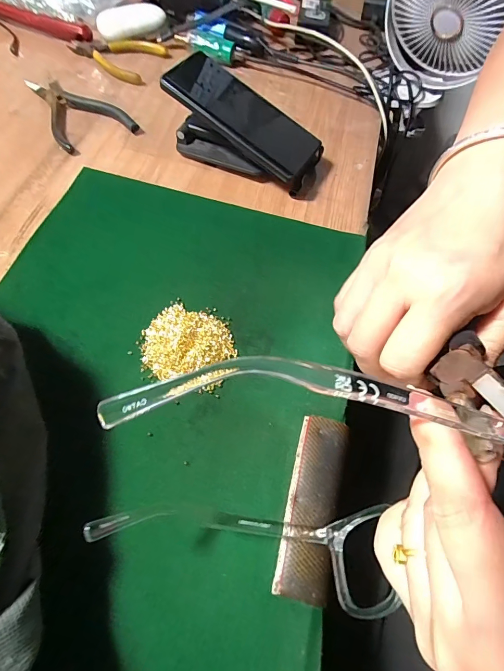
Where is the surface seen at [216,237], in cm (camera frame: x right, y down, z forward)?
(-3.6, -9.8, 36.2)

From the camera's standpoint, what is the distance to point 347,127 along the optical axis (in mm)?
455

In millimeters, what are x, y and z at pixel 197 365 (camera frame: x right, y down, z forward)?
(-44, 24, 290)

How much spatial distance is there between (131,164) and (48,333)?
0.214 m

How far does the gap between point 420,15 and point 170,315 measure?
1.547 ft

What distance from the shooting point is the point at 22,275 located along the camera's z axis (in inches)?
12.79

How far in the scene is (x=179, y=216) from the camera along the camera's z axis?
36.8 cm

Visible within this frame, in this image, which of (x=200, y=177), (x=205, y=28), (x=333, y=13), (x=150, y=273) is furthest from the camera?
(x=333, y=13)

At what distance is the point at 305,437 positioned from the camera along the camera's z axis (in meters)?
0.273

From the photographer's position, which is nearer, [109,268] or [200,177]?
[109,268]

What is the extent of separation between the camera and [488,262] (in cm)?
14.5

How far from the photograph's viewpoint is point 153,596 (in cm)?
23.0

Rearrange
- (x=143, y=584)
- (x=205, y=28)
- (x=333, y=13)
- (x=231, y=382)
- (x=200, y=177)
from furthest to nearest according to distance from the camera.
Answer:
(x=333, y=13)
(x=205, y=28)
(x=200, y=177)
(x=231, y=382)
(x=143, y=584)

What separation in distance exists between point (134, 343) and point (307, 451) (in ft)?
0.542

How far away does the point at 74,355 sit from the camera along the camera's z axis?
11.79 inches

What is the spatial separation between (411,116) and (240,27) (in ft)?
0.860

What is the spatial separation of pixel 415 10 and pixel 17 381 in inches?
22.74

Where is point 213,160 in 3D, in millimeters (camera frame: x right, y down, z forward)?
(-42, -192, 396)

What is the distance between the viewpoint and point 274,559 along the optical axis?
23.8 centimetres

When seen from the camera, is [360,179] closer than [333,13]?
Yes

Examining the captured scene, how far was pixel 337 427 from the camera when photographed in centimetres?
27.8

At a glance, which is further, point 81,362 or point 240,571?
point 81,362

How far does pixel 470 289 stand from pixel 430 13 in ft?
1.528
